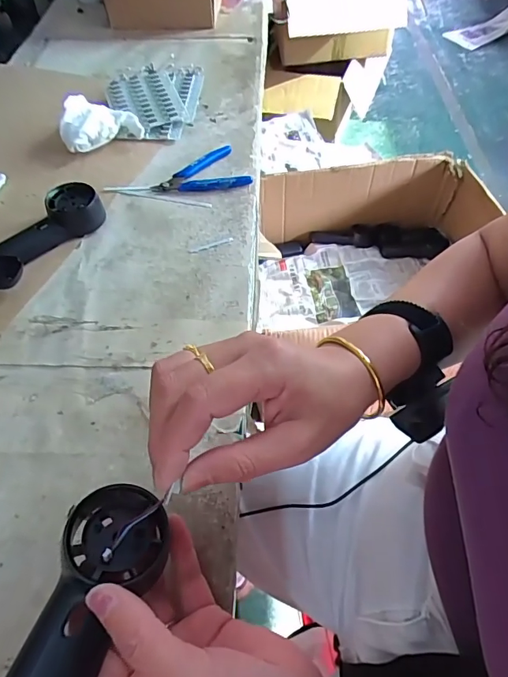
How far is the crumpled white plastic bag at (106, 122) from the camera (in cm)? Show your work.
Edges: (59, 128), (144, 128)
Real size across the view ~ 11.5 cm
Size in pixels = 144 - 59 = 85 px
Focal length ~ 440 px
Depth = focal length * real size / size in pixels = 440 * 11.5 / 85 = 59.5 cm
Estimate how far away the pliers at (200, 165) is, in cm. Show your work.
Edges: (151, 189), (252, 177)
Real size across the view ~ 12.9 cm
Size in pixels = sqrt((252 - 151)**2 + (189 - 177)**2) = 102 px
Depth = focal length * real size / size in pixels = 440 * 12.9 / 102 = 55.6 cm
